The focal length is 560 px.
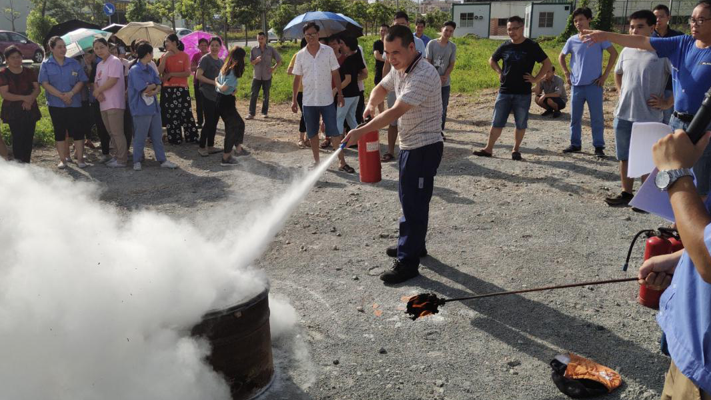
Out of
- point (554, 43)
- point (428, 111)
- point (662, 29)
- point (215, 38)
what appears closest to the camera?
point (428, 111)

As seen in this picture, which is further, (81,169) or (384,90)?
(81,169)

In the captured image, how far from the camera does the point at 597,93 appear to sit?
827cm

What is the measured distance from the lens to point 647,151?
7.51ft

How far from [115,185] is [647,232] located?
23.2 feet

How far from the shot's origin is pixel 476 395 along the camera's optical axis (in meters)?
3.39

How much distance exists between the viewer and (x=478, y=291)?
15.4 feet

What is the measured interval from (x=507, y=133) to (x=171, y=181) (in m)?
6.22

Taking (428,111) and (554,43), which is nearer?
(428,111)

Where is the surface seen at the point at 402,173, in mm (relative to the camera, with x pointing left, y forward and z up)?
(-401, 4840, 232)

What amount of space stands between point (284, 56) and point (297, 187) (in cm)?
2030

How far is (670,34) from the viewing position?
8.38 metres

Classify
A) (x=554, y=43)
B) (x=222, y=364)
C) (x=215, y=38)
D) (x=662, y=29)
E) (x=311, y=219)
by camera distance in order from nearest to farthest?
(x=222, y=364) → (x=311, y=219) → (x=662, y=29) → (x=215, y=38) → (x=554, y=43)

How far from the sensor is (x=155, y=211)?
6786 mm

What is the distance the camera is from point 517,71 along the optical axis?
26.7 ft

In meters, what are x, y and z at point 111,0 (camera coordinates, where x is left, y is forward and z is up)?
(30.26, 68.31, 24.79)

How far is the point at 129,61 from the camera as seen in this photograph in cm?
1027

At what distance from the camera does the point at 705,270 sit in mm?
1604

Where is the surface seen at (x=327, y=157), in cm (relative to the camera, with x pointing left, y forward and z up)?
(45, 907, 68)

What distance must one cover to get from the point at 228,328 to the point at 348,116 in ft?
21.8

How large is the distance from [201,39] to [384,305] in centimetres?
948

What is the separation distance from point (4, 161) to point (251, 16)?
33.1 meters

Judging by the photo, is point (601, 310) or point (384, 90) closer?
point (601, 310)
